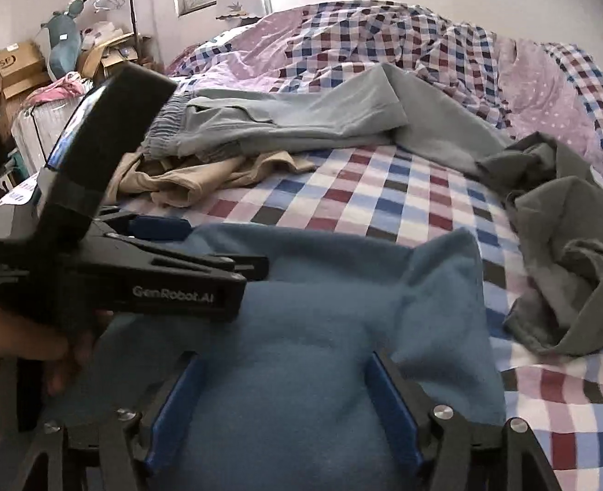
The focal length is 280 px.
Question: The spot at (385, 292) or the spot at (420, 89), farther from camera?
Answer: the spot at (420, 89)

Question: What margin of depth does the spot at (298, 113) have over the spot at (367, 200)?
Answer: 15.7 cm

Question: What is the depth value of the spot at (79, 227)?
Answer: 8.4 cm

Question: Compute the depth of the spot at (285, 169) in camera coordinates.
Answer: 31.0 cm

Question: What is the Euclidean distance between the spot at (420, 89) and the spot at (285, 169)?
Answer: 29.6 cm

Question: distance from camera to the spot at (408, 359)?
Answer: 10.9 cm

